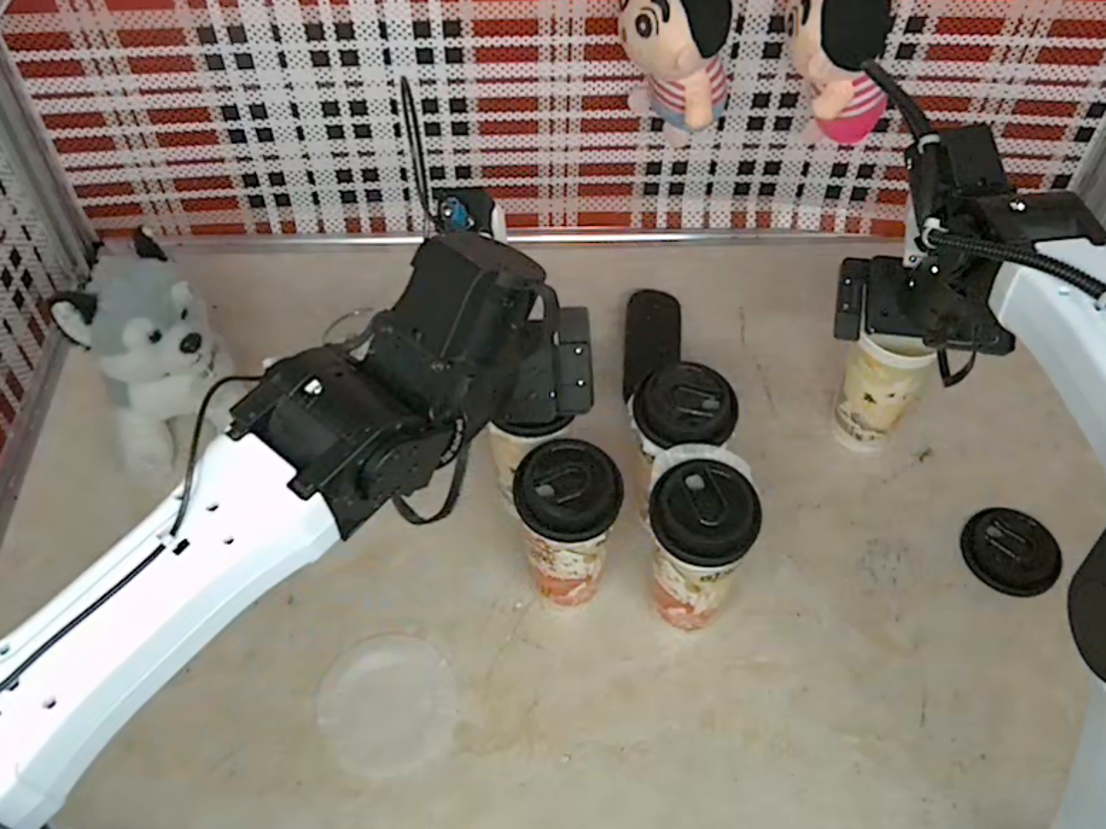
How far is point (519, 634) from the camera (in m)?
0.932
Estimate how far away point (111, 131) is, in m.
1.157
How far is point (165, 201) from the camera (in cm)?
124.3
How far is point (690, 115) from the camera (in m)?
0.999
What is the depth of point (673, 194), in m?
1.271
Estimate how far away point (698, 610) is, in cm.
87.1
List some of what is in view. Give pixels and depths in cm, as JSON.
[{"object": "black glasses case", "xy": [654, 322], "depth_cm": 113.7}, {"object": "hanging boy doll striped shirt", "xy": [675, 19], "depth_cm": 92.9}]
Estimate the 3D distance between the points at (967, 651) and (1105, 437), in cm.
42.3
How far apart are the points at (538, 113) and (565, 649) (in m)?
0.580
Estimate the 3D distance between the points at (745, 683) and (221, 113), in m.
0.799
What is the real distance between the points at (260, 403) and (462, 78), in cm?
69.9
